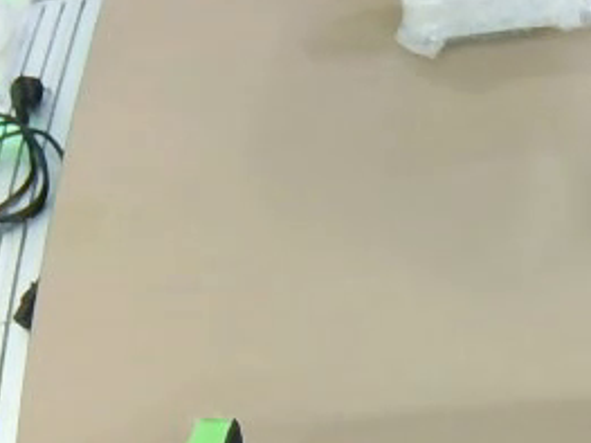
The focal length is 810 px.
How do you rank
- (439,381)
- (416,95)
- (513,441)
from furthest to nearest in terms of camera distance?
(416,95) → (439,381) → (513,441)

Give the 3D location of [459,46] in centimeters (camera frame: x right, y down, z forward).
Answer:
(13.8, -15.1, 68.3)

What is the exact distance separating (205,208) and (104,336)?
12.6cm

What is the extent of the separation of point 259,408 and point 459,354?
0.451 ft

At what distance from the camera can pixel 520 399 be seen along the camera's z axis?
1.654 ft

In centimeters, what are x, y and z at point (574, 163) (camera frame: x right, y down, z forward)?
(21.0, -4.4, 59.5)

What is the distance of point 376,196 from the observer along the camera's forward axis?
0.612m

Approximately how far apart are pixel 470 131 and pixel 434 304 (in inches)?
6.08

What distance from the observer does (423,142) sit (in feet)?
2.076

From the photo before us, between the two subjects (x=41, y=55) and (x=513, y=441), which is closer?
(x=513, y=441)

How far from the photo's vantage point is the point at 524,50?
0.668 m

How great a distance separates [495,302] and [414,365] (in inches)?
2.82

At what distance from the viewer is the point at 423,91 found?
0.662m

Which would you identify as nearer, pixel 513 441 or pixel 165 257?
pixel 513 441

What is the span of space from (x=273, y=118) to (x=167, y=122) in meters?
0.093

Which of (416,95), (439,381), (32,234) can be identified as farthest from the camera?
(32,234)

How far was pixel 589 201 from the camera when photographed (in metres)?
0.574

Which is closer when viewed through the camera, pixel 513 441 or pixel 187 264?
pixel 513 441

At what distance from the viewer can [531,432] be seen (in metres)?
0.491

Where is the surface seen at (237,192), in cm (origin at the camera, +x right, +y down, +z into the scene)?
(-4.6, -2.2, 64.1)

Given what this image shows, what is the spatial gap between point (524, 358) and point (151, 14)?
0.488 metres

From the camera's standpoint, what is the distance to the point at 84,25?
0.996m

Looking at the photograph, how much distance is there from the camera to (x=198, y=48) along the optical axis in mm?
740
